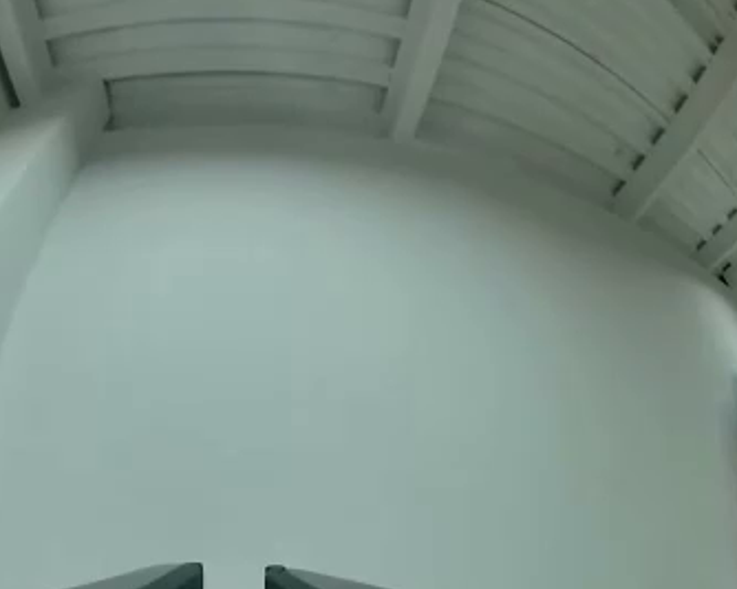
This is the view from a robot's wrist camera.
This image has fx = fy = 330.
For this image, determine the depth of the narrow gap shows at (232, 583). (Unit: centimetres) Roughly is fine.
40 centimetres
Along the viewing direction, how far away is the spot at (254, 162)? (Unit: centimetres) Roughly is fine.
132 centimetres
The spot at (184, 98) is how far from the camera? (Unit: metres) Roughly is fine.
1.56 metres
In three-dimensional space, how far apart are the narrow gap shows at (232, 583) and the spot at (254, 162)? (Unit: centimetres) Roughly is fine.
141 centimetres
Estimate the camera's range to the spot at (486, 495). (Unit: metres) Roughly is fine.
0.71 metres
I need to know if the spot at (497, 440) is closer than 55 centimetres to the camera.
No
